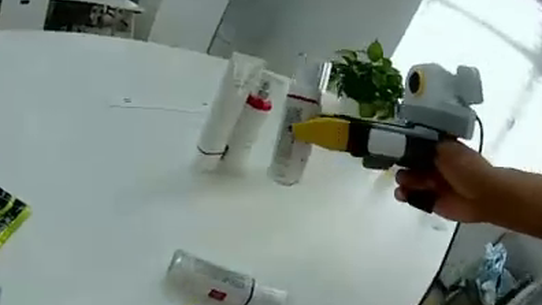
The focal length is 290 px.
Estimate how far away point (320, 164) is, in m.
0.67
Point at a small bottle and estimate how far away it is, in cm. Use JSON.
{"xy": [259, 104], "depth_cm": 40.3}
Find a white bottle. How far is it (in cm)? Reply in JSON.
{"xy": [310, 78], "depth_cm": 23.7}
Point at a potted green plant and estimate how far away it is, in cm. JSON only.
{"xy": [364, 77], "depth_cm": 93.0}
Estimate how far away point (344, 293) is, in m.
0.35
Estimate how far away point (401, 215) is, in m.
0.65
